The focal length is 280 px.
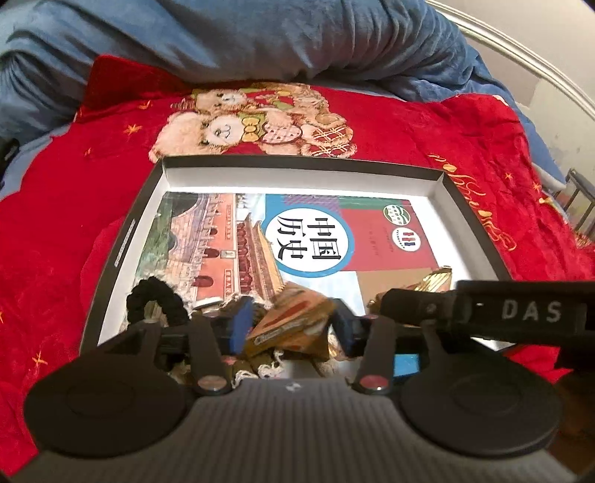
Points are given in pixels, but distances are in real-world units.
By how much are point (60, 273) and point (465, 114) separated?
73.7cm

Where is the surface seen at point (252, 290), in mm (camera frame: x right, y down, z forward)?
(-31, 40, 202)

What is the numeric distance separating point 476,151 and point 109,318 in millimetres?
604

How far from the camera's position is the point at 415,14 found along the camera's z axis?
1.372ft

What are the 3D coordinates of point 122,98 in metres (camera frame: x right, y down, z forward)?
(-0.324, -0.259, 0.400)

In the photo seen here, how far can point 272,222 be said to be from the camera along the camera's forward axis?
25.0 centimetres

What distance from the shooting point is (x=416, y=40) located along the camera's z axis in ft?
1.544

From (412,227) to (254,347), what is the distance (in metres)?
0.201

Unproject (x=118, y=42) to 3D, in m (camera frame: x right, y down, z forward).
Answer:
(-0.307, -0.339, 0.319)

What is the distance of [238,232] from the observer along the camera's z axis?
9.40 inches

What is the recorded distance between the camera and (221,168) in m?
0.269

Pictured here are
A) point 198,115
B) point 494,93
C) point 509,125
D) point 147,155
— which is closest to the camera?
point 147,155

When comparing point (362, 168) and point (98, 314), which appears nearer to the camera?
point (98, 314)

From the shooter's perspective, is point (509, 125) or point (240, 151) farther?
point (509, 125)

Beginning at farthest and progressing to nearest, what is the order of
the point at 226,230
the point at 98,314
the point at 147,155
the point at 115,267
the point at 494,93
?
1. the point at 494,93
2. the point at 147,155
3. the point at 226,230
4. the point at 115,267
5. the point at 98,314

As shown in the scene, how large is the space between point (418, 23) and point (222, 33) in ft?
1.382

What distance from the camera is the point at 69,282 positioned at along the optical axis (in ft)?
0.573

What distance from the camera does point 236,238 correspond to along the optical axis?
23.4cm

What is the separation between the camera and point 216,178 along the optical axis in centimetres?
27.2

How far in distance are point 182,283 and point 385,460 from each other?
0.629ft

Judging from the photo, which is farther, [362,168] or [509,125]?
[509,125]

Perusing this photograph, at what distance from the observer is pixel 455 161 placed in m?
0.382

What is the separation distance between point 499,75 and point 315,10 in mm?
943
